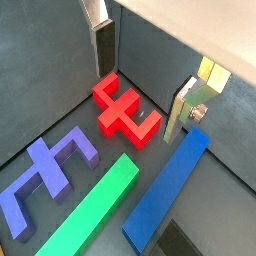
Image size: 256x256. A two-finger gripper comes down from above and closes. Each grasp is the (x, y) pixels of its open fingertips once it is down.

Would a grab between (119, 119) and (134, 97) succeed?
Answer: No

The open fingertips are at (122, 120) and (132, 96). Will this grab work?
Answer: No

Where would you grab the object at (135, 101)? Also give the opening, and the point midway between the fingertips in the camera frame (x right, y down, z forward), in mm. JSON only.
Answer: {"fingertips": [[99, 142], [135, 121]], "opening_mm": 87, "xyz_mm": [-15, 4, 339]}

